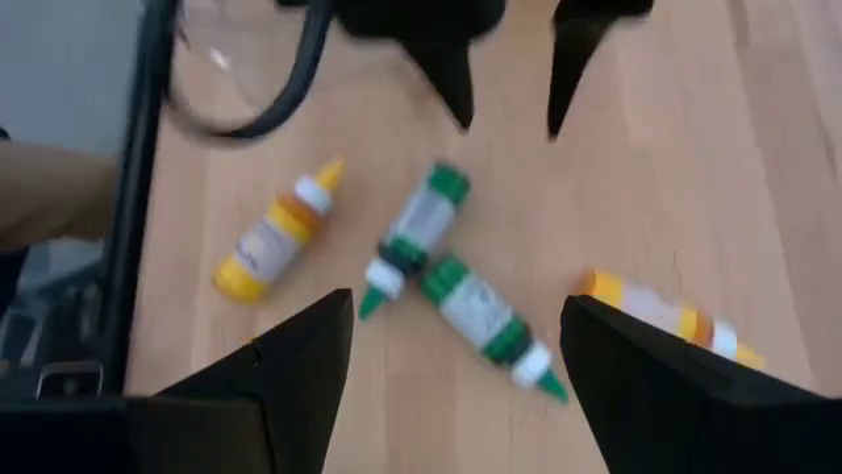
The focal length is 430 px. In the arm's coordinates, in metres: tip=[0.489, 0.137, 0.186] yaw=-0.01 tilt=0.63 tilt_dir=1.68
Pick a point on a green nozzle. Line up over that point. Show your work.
Green nozzle: pixel (550, 386)
Going straight down, the gripper lands at: (457, 336)
Offset right in the picture: about 0.057 m
Offset up in the picture: about -0.031 m
Picture right, in the arm's axes = (cos(yaw), sin(yaw)) = (cos(-0.01), sin(-0.01)) = (1.000, -0.010)
Picture up, in the arm's axes = (-sin(yaw), cos(yaw)) = (0.010, 1.000)
Move = offset right * picture right + offset up * picture up = 0.057 * (1.000, -0.010) + (-0.031) * (0.010, 1.000) = (0.057, -0.032) m
New position = tip + move = (0.489, 0.137) + (0.057, -0.032) = (0.546, 0.105) m
Distance to move = sqrt(0.057^2 + (-0.032)^2) = 0.065 m
Lined up before moving (within 0.02 m)? 0.065 >= 0.02, so no
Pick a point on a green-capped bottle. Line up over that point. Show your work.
Green-capped bottle: pixel (478, 311)
Going straight down, the gripper lands at: (457, 336)
Offset right in the picture: about 0.013 m
Offset up in the picture: about 0.014 m
Picture right, in the arm's axes = (cos(yaw), sin(yaw)) = (cos(-0.01), sin(-0.01)) = (1.000, -0.010)
Picture up, in the arm's axes = (-sin(yaw), cos(yaw)) = (0.010, 1.000)
Move = offset right * picture right + offset up * picture up = 0.013 * (1.000, -0.010) + 0.014 * (0.010, 1.000) = (0.013, 0.014) m
New position = tip + move = (0.489, 0.137) + (0.013, 0.014) = (0.502, 0.151) m
Distance to move = sqrt(0.013^2 + 0.014^2) = 0.019 m
Lined up before moving (within 0.02 m)? 0.019 < 0.02, so yes
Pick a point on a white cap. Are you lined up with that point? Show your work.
White cap: pixel (384, 277)
Going straight down, the gripper lands at: (457, 336)
Offset right in the picture: about -0.047 m
Offset up in the picture: about 0.037 m
Picture right, in the arm's axes = (cos(yaw), sin(yaw)) = (cos(-0.01), sin(-0.01)) = (1.000, -0.010)
Picture up, in the arm's axes = (-sin(yaw), cos(yaw)) = (0.010, 1.000)
Move = offset right * picture right + offset up * picture up = -0.047 * (1.000, -0.010) + 0.037 * (0.010, 1.000) = (-0.047, 0.037) m
New position = tip + move = (0.489, 0.137) + (-0.047, 0.037) = (0.442, 0.174) m
Distance to move = sqrt((-0.047)^2 + 0.037^2) = 0.060 m
Lined up (within 0.02 m)? 0.060 >= 0.02, so no
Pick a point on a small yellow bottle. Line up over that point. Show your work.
Small yellow bottle: pixel (270, 244)
Going straight down, the gripper lands at: (457, 336)
Offset right in the picture: about -0.125 m
Offset up in the picture: about 0.058 m
Picture right, in the arm's axes = (cos(yaw), sin(yaw)) = (cos(-0.01), sin(-0.01)) = (1.000, -0.010)
Picture up, in the arm's axes = (-sin(yaw), cos(yaw)) = (0.010, 1.000)
Move = offset right * picture right + offset up * picture up = -0.125 * (1.000, -0.010) + 0.058 * (0.010, 1.000) = (-0.124, 0.059) m
New position = tip + move = (0.489, 0.137) + (-0.124, 0.059) = (0.365, 0.196) m
Distance to move = sqrt((-0.124)^2 + 0.059^2) = 0.137 m
Lined up before moving (within 0.02 m)? 0.137 >= 0.02, so no
